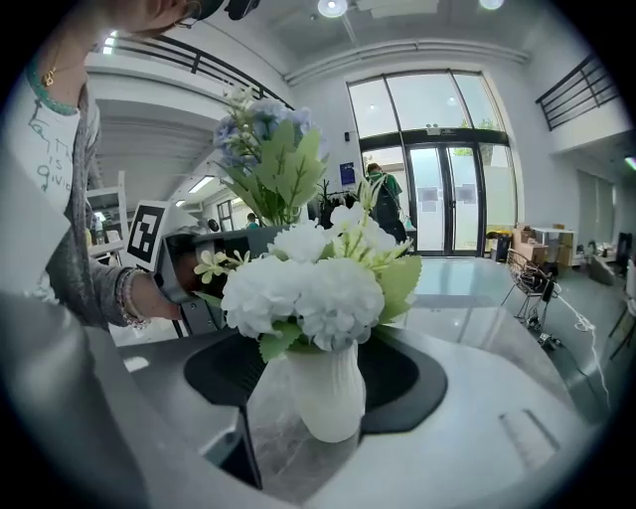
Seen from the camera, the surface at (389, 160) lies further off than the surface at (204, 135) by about 104 cm.
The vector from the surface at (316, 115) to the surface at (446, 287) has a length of 423 cm.
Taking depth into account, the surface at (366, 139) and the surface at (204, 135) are 307 cm apart.
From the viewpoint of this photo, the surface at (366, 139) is 274 cm away.
